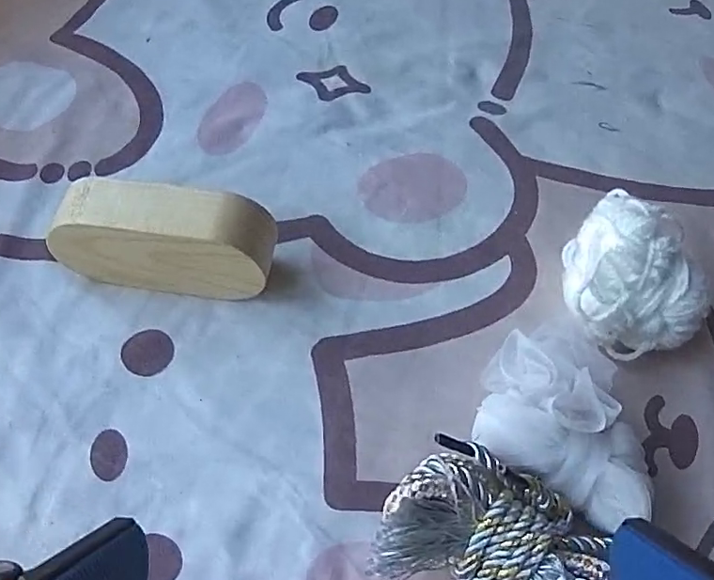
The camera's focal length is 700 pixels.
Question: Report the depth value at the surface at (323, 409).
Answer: 26.2 cm

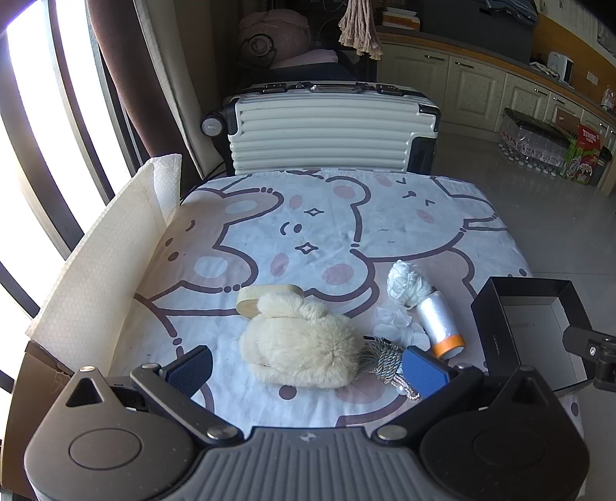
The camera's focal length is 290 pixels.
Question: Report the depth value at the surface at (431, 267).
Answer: 43.8 cm

